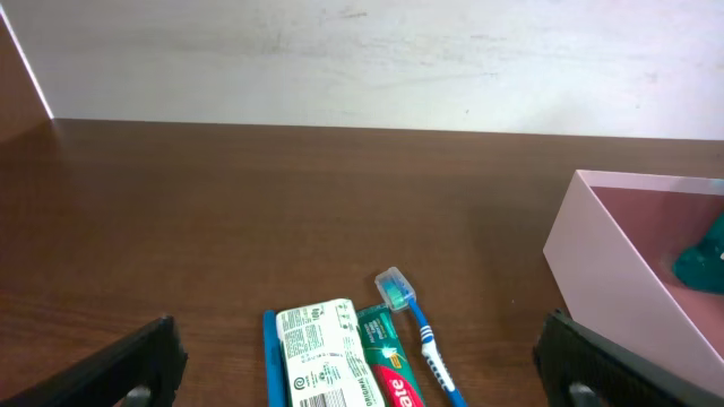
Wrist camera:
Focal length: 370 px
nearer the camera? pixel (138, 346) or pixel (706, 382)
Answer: Pixel (138, 346).
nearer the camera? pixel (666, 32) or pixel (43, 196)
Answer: Pixel (43, 196).
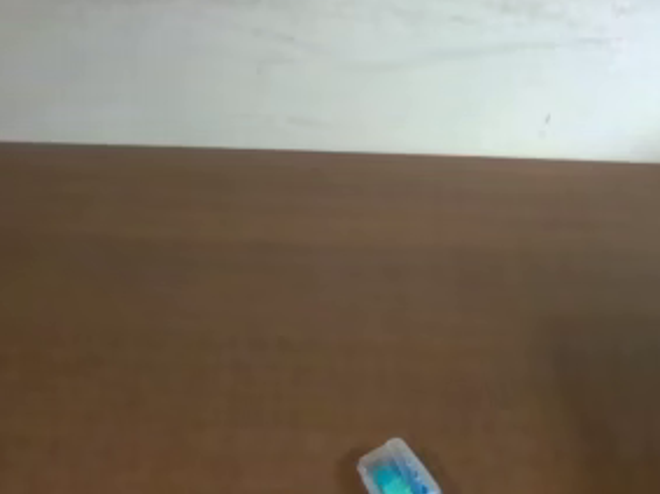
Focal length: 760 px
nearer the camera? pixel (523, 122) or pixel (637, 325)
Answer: Pixel (637, 325).
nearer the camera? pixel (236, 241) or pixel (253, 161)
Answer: Pixel (236, 241).
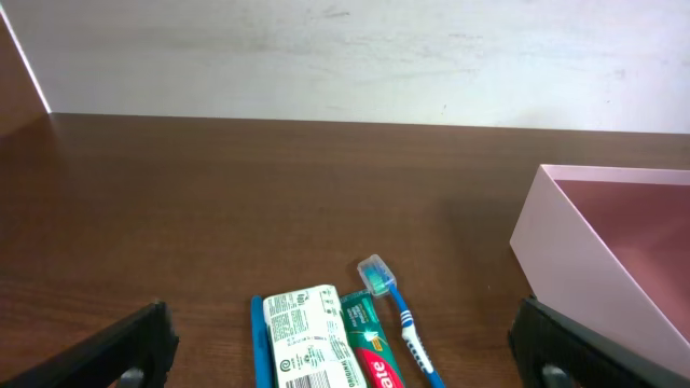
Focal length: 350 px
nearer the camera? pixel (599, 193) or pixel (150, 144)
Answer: Pixel (599, 193).
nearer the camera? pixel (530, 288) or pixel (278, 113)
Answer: Pixel (530, 288).
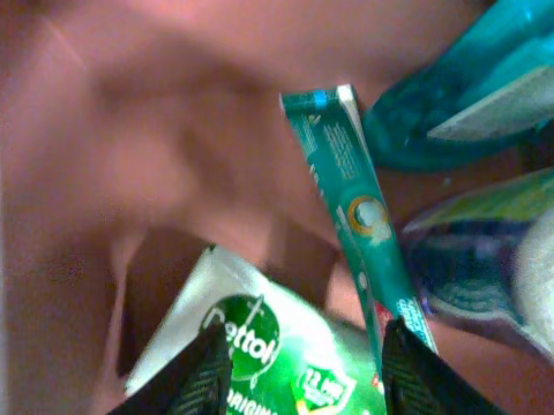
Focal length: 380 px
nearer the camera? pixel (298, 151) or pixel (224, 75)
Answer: Pixel (224, 75).
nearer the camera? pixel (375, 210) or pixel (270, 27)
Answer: Pixel (270, 27).
